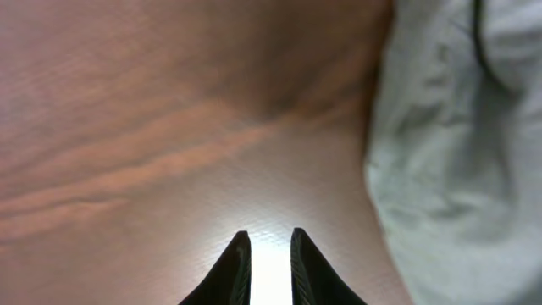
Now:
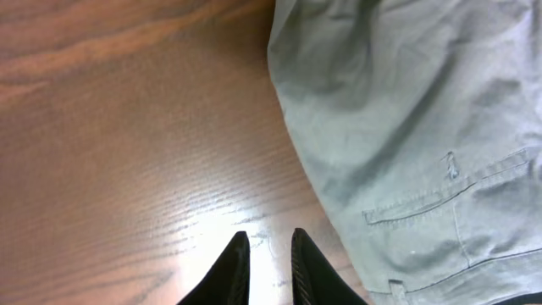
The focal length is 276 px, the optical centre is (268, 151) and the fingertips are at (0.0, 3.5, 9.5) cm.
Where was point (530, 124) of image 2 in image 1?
out of view
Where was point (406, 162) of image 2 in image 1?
out of view
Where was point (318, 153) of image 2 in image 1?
[432, 284]
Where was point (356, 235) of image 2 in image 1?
out of view
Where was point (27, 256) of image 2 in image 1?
out of view
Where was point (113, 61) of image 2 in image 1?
[192, 175]
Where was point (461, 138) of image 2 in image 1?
out of view
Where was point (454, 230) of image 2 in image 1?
out of view
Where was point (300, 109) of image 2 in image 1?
[411, 235]
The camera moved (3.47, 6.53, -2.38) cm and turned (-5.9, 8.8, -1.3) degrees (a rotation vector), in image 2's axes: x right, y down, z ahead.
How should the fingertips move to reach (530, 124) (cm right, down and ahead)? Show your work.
In image 1: out of view, so can't triangulate
Estimated depth ≈ 20.1 cm
Right of the camera ≈ 19.3 cm
Down from the camera ≈ -2.0 cm
From the fingertips = (right, down, depth) - fingertips = (19.3, -2.0, 20.1) - (0.0, 3.5, 9.5) = (19.3, -5.5, 10.6) cm
Would the fingertips close on that exact spot? no
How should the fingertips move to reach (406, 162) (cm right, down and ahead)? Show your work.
In image 1: out of view, so can't triangulate
Estimated depth ≈ 20.7 cm
Right of the camera = (x - centre x) * depth / focal length = (406 - 268) * 20.7 / 276 = 10.3 cm
Down from the camera = (y - centre y) * depth / focal length = (162 - 151) * 20.7 / 276 = 0.8 cm
From the fingertips = (right, down, depth) - fingertips = (10.3, 0.8, 20.7) - (0.0, 3.5, 9.5) = (10.3, -2.7, 11.2) cm
Would the fingertips close on that exact spot? no
